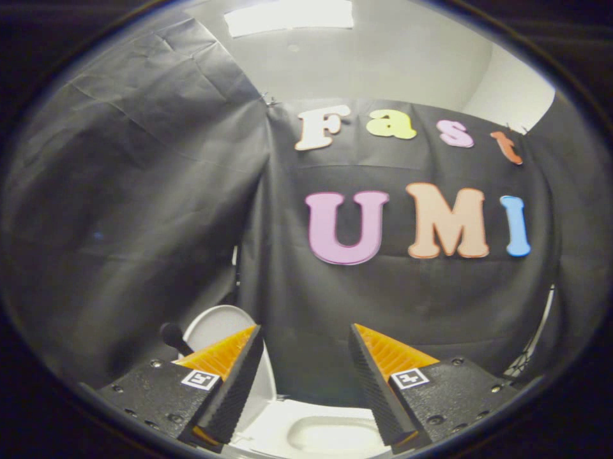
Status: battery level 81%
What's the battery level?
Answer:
The battery level is 81%.
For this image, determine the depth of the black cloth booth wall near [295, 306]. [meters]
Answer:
0.646 metres
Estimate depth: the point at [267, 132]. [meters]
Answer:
1.069 metres
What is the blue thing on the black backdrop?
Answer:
Letter
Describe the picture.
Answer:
A fisheye view past two gripper fingers with orange parts shows a white object resembling a toilet with its lid raised, in front of black sheeting with colorful letters spelling "Fast UMI".
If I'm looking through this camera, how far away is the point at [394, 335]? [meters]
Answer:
0.520 metres
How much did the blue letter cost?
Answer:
Can't tell from a photo.
